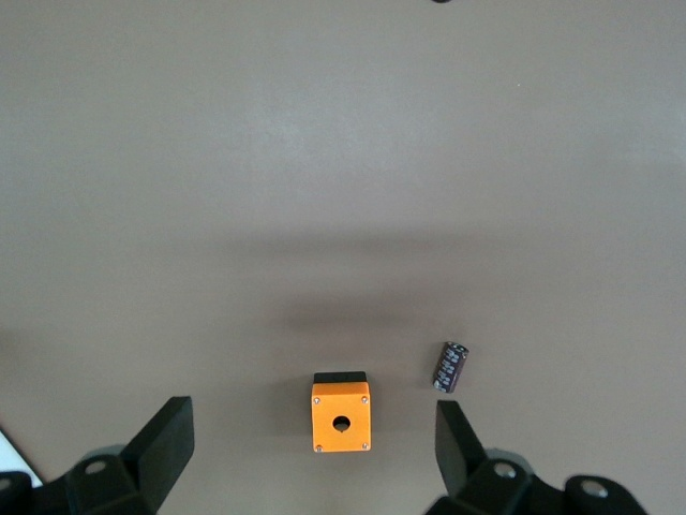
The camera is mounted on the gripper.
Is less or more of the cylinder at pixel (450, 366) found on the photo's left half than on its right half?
less

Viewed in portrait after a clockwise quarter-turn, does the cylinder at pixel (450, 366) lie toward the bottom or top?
bottom

